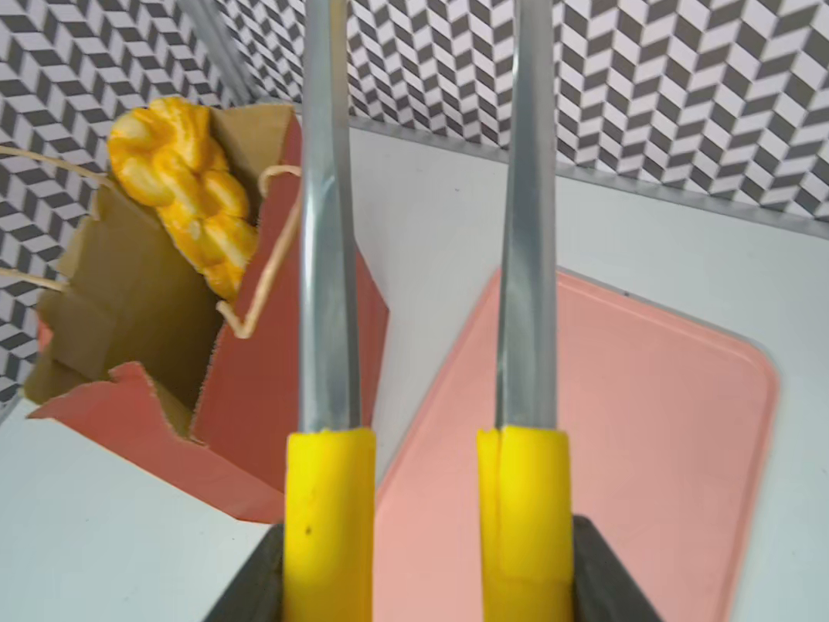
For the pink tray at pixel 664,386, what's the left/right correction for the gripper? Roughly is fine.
right: 240 millimeters
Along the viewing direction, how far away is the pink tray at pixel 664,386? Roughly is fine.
~464 millimeters
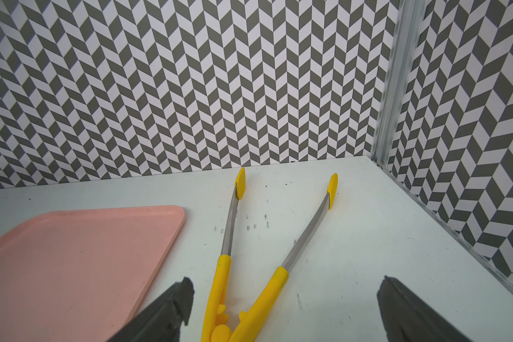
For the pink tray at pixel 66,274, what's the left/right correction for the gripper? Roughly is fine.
left: 264 millimeters
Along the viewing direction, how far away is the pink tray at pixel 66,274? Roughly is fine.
~249 millimeters
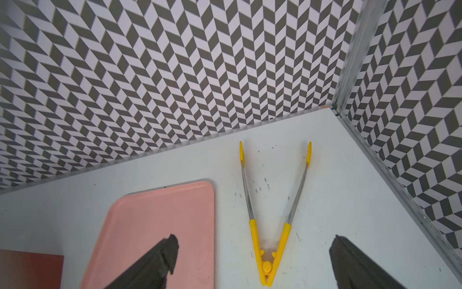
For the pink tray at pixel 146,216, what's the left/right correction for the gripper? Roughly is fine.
left: 236 millimeters
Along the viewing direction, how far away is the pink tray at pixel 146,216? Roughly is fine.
~397 millimeters
